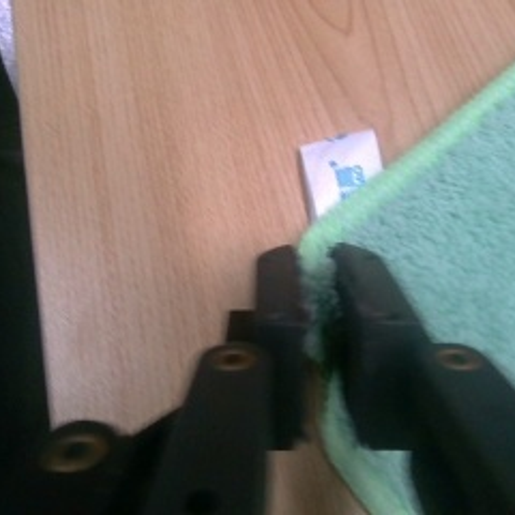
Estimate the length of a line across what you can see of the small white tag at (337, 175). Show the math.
Real span ≈ 2.2 cm
Edges: (305, 182), (381, 166)
Span in pixels = √((381 − 305)² + (182 − 166)²) = 78 px
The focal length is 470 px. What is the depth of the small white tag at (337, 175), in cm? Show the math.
Distance from the camera = focal length × real span ÷ span in pixels = 470 × 2.2 ÷ 78 = 13.3 cm
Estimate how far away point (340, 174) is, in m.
0.127
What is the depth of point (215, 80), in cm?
13.8
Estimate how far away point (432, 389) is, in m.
0.064
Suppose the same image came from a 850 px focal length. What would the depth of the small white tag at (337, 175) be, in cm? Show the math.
Distance from the camera = focal length × real span ÷ span in pixels = 850 × 2.2 ÷ 78 = 24.0 cm
